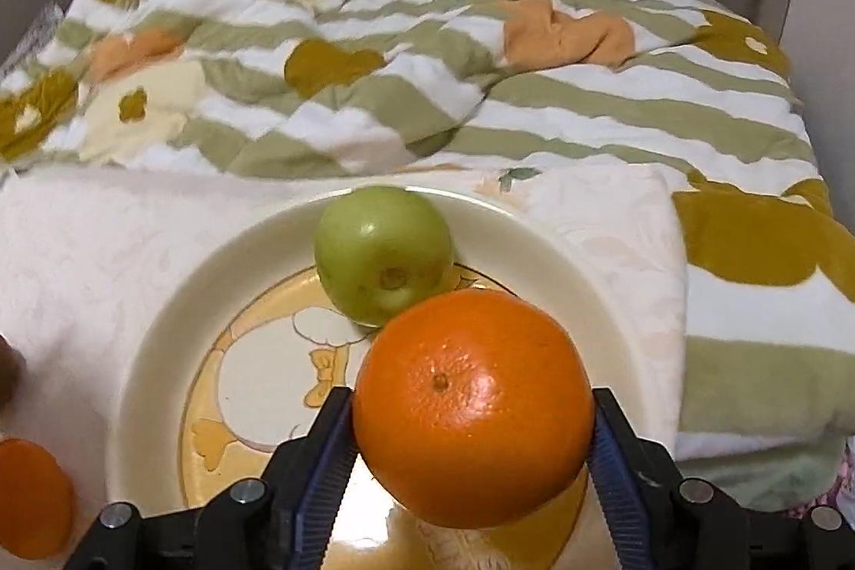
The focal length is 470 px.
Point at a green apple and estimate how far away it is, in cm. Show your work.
Pixel: (385, 252)
Endpoints: (321, 284), (442, 216)
Size in the image = √((442 − 321)² + (284 − 216)²) = 139 px
Real size ≈ 5.1 cm
Depth = focal length × real size ÷ size in the image = 470 × 5.1 ÷ 139 = 17.2 cm
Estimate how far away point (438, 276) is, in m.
0.17
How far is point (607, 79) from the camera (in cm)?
61.8
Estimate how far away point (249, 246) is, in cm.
18.8
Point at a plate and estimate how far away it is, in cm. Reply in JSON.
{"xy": [175, 355], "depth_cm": 16.8}
